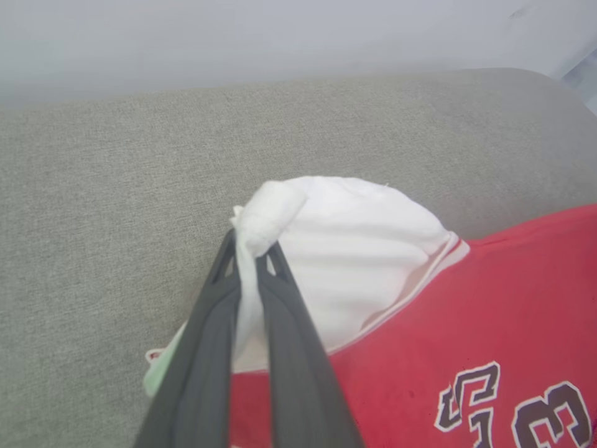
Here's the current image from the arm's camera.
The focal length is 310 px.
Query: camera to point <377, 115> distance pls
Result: About 0.353 m
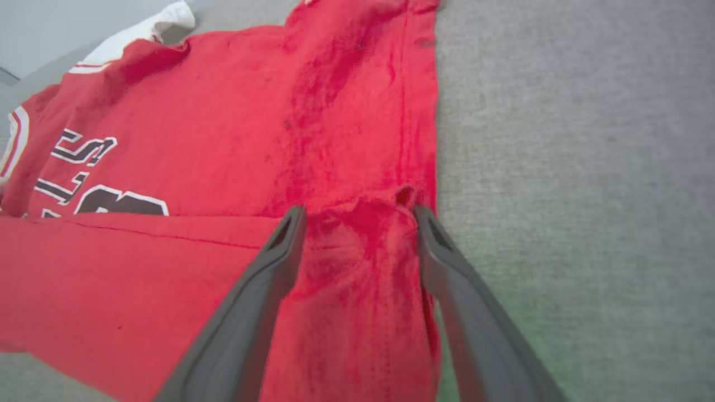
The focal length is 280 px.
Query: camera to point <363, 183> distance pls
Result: About 0.118 m
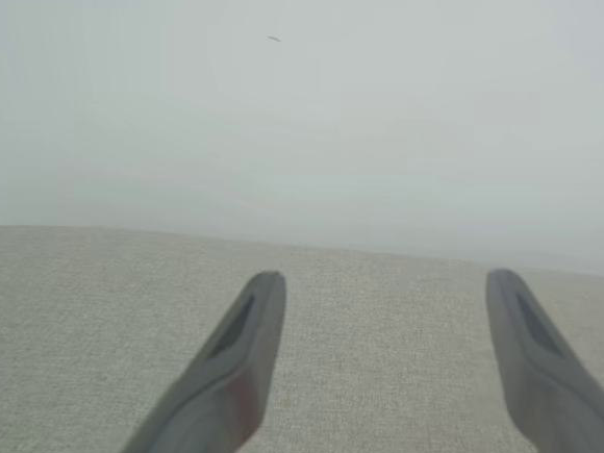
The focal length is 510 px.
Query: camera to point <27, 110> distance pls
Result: About 0.642 m
